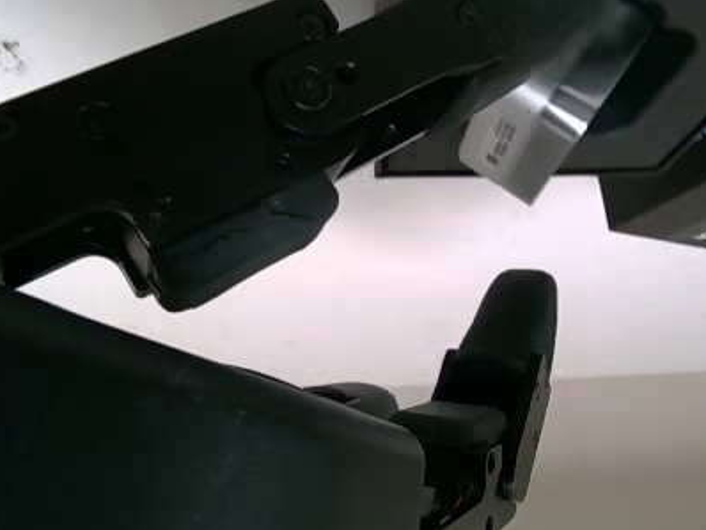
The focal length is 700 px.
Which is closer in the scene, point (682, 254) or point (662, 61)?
point (662, 61)

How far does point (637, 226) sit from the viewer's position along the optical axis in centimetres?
24.1

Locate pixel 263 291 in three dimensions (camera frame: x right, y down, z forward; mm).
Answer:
(-52, 15, 406)

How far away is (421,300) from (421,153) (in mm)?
275

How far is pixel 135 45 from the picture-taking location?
19.4 centimetres

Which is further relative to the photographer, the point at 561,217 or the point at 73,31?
the point at 561,217

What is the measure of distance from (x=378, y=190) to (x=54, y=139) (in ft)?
0.717

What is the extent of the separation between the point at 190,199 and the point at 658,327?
21.77 inches

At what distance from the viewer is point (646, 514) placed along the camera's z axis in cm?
95.9

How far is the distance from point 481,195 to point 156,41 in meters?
0.157

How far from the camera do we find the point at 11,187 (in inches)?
2.91

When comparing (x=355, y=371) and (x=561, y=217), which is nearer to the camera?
(x=561, y=217)

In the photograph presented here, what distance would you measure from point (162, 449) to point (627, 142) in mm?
158

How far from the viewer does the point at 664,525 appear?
3.138ft

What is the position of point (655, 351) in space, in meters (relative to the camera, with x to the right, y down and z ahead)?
(0.288, 0.083, 0.655)

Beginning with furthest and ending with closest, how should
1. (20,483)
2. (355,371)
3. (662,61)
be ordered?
(355,371) → (662,61) → (20,483)

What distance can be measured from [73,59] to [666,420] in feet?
3.105

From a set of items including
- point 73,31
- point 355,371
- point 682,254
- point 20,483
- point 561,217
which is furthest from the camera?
point 355,371

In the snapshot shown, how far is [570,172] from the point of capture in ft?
0.643

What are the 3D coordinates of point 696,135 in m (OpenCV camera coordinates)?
(0.091, -0.034, 0.181)

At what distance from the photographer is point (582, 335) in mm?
571

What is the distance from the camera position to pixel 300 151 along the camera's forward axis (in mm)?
87

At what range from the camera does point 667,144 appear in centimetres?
18.5
